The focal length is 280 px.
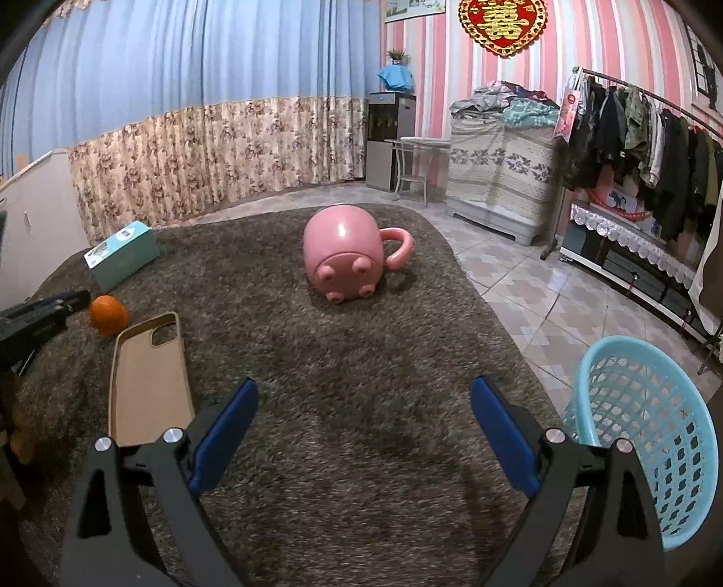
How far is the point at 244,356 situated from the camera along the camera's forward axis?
196 mm

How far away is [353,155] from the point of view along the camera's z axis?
2.70 metres

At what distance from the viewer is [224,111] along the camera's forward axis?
68.66 inches

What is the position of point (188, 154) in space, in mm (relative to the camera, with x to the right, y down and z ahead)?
(-1361, -1104, 1712)

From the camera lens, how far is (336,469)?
5.13 inches

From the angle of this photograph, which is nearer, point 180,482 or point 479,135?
point 180,482

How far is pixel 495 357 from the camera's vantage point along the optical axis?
0.20 metres

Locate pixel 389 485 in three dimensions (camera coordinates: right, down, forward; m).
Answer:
(0.015, 0.100, 0.122)

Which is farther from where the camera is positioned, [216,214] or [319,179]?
[319,179]

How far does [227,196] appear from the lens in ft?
7.14

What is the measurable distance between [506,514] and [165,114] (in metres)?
2.52

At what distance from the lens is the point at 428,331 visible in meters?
0.22

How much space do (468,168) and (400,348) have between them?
193.9cm

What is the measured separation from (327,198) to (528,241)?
65.36 inches

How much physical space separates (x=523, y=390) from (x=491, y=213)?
187.0 cm

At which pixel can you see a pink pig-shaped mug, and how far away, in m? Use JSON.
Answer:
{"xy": [348, 255], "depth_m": 0.228}

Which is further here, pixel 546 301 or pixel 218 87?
pixel 218 87

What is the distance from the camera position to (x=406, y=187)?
2.54 metres

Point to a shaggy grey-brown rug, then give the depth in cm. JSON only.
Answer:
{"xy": [362, 408], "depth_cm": 16.3}

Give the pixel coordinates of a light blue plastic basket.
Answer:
[645,436]
